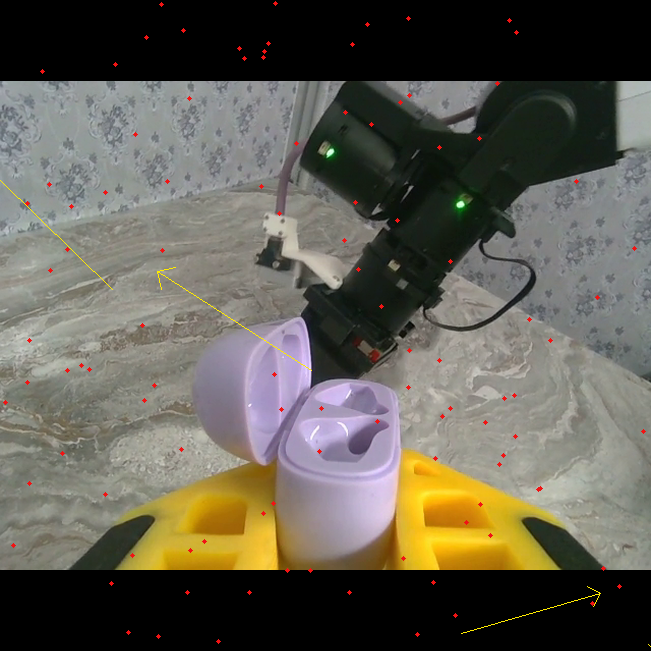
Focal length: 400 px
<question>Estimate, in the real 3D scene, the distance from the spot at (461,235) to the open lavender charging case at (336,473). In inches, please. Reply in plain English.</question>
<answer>Approximately 8.7 inches.</answer>
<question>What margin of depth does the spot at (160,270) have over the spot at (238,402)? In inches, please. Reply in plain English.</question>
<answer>Estimated 15.6 inches.</answer>
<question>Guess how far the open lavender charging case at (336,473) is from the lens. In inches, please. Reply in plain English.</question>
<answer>Maybe 2.3 inches.</answer>
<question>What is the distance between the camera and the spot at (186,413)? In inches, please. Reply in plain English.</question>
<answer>12.9 inches.</answer>
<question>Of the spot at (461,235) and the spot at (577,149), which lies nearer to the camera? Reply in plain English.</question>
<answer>The spot at (577,149) is closer.</answer>
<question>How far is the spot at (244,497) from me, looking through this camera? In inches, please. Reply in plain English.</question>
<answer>Roughly 2.7 inches from the viewpoint.</answer>
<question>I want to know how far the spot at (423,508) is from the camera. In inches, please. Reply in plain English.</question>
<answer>Depth: 2.7 inches.</answer>
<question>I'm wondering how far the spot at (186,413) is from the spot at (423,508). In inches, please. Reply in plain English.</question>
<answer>They're about 11.6 inches apart.</answer>
